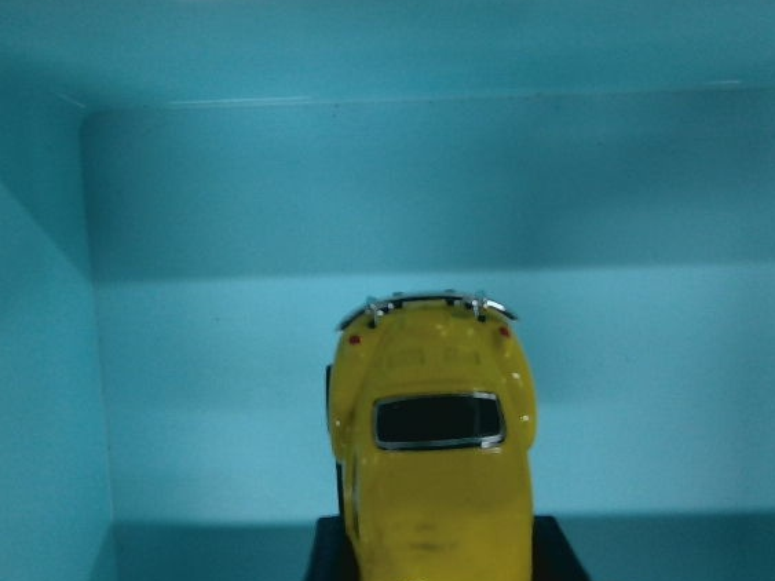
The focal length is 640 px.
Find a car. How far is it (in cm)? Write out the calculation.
Location: (430, 379)
Opposite edges: (337, 474), (528, 471)
Apparent size = √((528 − 337)² + (474 − 471)²) = 191 px
True size ≈ 4.0 cm
Depth = focal length × true size ÷ apparent size = 640 × 4.0 ÷ 191 = 13.4 cm
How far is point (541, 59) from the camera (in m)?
0.186
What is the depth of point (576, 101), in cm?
21.4
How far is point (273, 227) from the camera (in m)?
0.218
